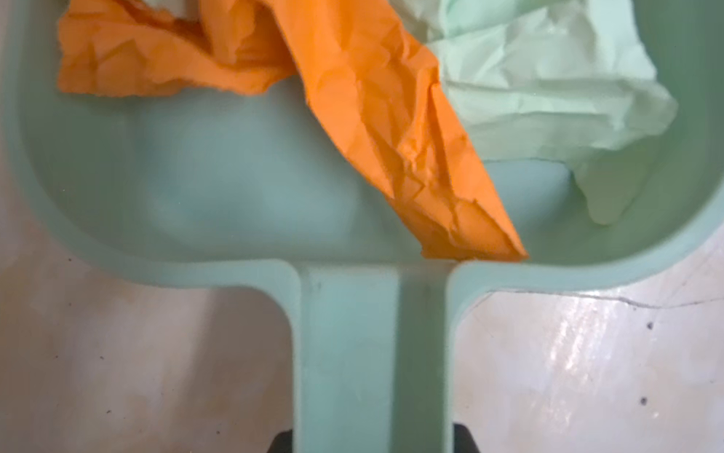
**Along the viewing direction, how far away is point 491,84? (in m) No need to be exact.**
About 0.10 m

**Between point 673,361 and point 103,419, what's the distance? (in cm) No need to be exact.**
About 15 cm

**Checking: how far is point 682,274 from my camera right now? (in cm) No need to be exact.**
About 12 cm

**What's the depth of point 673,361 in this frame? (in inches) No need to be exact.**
About 5 in

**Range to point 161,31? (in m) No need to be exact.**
About 0.09 m

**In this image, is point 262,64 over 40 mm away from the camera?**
Yes

